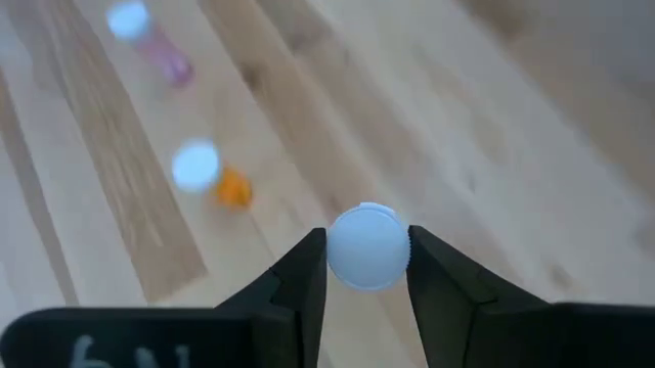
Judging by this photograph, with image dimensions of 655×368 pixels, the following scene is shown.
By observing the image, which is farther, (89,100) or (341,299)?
(89,100)

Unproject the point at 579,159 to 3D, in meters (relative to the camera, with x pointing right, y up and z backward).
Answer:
(0.164, 0.017, -0.217)

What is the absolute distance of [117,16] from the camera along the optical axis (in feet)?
0.684

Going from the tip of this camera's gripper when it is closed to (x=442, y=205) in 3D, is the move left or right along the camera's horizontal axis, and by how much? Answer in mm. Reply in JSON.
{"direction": "right", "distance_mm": 62}

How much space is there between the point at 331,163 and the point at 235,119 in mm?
82

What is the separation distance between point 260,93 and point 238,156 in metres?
0.053

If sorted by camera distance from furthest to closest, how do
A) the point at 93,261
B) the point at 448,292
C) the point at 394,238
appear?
1. the point at 93,261
2. the point at 394,238
3. the point at 448,292

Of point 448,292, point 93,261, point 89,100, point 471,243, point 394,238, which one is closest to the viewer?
point 448,292

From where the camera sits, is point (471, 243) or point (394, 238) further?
point (471, 243)

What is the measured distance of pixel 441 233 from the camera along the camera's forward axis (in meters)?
0.214

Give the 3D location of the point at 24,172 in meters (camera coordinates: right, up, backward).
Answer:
(-0.243, 0.011, -0.259)

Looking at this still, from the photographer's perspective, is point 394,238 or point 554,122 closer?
point 394,238

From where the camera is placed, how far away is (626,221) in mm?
204

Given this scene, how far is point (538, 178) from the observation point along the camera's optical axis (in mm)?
217

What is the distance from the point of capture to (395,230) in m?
0.101

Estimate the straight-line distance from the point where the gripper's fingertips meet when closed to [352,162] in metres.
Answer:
0.129

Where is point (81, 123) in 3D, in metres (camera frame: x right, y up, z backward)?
(-0.202, 0.051, -0.265)

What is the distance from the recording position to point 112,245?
0.236m

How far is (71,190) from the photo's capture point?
0.821 feet

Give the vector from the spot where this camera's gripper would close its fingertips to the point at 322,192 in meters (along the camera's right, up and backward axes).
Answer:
(-0.017, 0.014, -0.120)

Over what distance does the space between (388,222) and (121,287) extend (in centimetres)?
21.4

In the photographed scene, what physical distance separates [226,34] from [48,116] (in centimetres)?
16.2

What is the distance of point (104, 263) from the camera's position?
23.3 cm

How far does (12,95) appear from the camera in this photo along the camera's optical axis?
279mm

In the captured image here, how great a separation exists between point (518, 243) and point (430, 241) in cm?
14.8

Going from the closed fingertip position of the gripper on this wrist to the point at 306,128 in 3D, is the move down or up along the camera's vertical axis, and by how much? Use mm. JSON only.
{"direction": "up", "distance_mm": 61}

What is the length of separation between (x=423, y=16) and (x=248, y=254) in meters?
0.221
